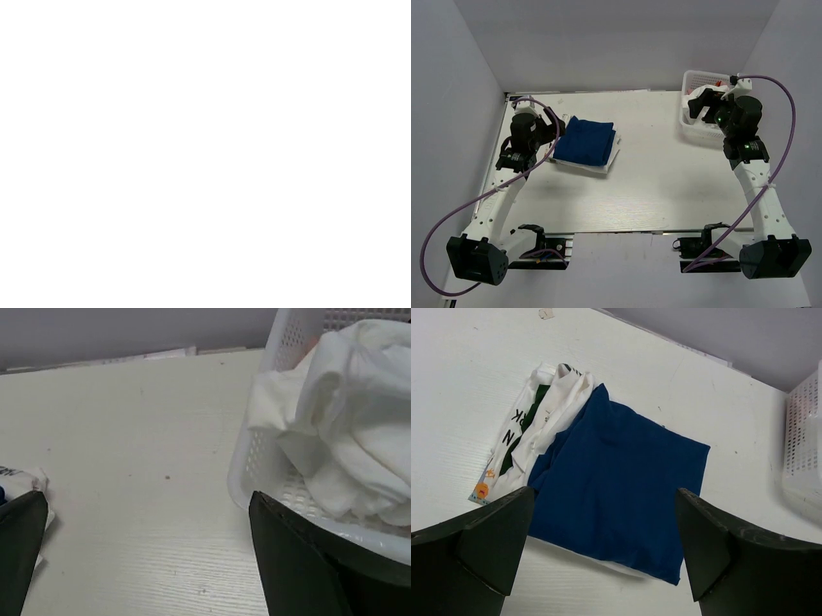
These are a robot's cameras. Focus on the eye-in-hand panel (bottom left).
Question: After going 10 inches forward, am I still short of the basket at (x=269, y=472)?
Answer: nope

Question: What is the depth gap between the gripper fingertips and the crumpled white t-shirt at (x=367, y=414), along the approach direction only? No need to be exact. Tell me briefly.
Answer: Something like 6 inches.

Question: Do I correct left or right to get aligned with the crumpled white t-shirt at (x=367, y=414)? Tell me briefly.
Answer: That's right.

